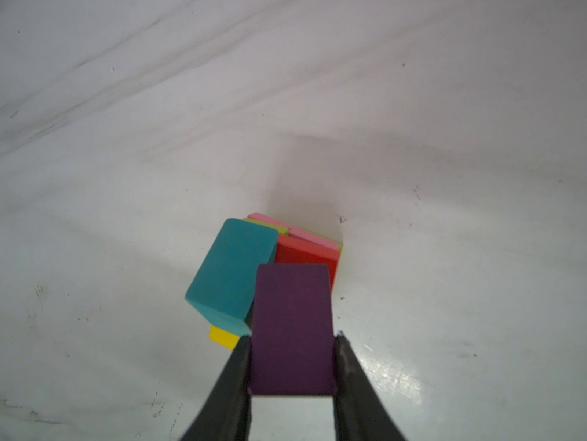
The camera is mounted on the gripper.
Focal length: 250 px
depth of point (58, 314)
Give it in mm. Tell me briefly.

277 mm.

Depth estimate for the tilted purple block @ (292, 305), please. Give it in mm. Tell me briefly.

95 mm.

the depth at point (373, 176)? Give it in mm. Tell me briefly.

Close to 162 mm.

Are the camera and point (197, 17) more than 100 mm apart? Yes or no?

Yes

which is nearer, point (153, 369) or point (526, 81)
Answer in a sentence.

Point (526, 81) is nearer.

distance from point (373, 176) to point (526, 81)? Give it in mm. Answer in a sentence.

The distance is about 91 mm.

Which has the larger distance to the camera, point (466, 378) or point (69, 39)? Tell me briefly.

point (69, 39)

